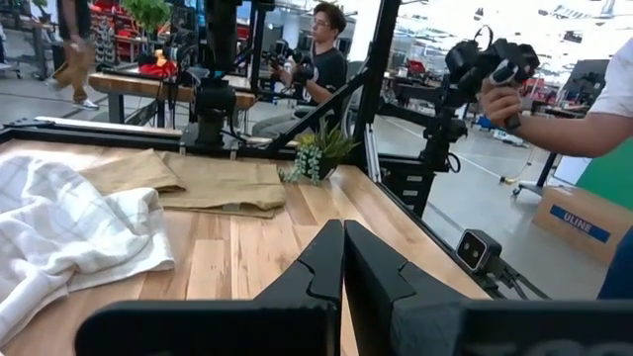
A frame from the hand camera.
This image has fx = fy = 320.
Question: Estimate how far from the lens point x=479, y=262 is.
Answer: 0.431 meters

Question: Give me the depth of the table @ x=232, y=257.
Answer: 0.401 meters

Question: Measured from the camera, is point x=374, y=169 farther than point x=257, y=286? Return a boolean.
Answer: True

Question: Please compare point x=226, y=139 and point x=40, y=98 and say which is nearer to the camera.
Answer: Point x=226, y=139

